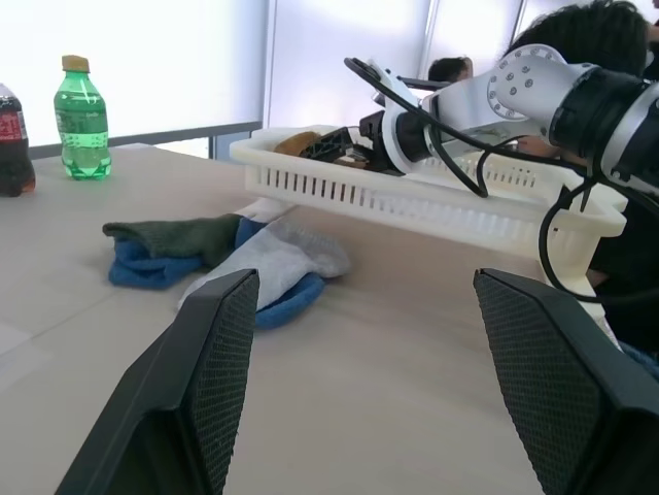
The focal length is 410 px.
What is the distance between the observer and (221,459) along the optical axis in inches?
2.79

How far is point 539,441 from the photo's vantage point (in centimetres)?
7.2

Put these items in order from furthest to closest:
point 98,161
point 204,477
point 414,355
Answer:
point 98,161
point 414,355
point 204,477

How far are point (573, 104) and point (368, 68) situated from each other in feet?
0.521

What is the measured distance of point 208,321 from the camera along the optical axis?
0.072 meters

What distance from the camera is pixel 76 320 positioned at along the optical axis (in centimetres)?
27.8

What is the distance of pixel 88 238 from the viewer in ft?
1.297

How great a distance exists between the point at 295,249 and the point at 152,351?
0.296 metres

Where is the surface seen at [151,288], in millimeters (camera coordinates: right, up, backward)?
(-141, -28, -326)

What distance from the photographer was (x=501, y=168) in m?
0.513

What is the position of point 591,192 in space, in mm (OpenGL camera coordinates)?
(236, 55, -358)

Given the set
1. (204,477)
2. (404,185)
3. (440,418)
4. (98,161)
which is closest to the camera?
(204,477)

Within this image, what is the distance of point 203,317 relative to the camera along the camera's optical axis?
0.239 ft

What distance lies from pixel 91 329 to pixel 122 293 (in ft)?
0.157

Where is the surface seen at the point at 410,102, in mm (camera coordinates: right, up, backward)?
(71, 129, -345)

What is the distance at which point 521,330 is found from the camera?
7.9 centimetres

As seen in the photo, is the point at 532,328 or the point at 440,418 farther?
the point at 440,418

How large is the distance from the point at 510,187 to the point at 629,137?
0.268 metres

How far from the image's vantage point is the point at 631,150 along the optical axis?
0.249 meters

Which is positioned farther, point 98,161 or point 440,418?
point 98,161

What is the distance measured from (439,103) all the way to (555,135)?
3.93 inches

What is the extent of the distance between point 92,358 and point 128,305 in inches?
2.39

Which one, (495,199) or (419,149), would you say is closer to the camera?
(495,199)
